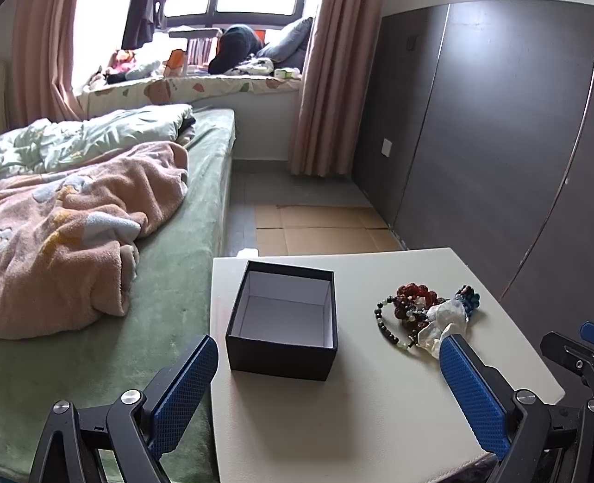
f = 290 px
What's the distance to point (130, 115) from the camera position? Report lengths in centimeters. Answer in JSON.
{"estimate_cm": 81.1}
Who's closer to the camera, point (270, 133) or point (557, 194)? Answer in JSON.
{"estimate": "point (557, 194)"}
Work out how far point (252, 190) is from the camera's viewpoint. Report lengths in centimeters. Answer in JSON.
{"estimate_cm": 163.8}
